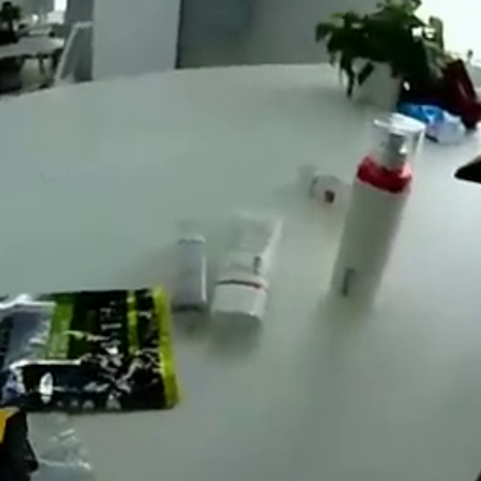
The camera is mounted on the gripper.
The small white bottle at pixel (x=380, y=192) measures 4.0 centimetres across.
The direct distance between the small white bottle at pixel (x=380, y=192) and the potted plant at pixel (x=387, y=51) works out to 81.2 centimetres.
